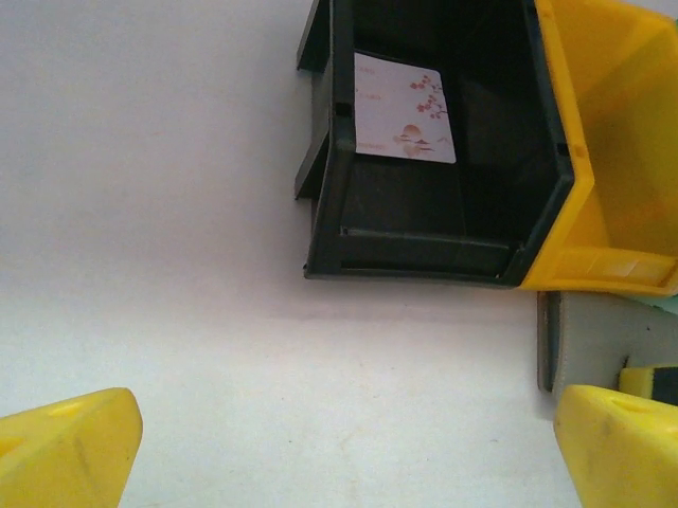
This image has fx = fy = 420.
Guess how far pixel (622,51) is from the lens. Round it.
Approximately 28 cm.
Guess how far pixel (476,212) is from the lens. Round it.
Approximately 25 cm.
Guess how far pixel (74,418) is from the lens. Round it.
Approximately 8 cm.
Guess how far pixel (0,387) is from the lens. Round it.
Approximately 17 cm.
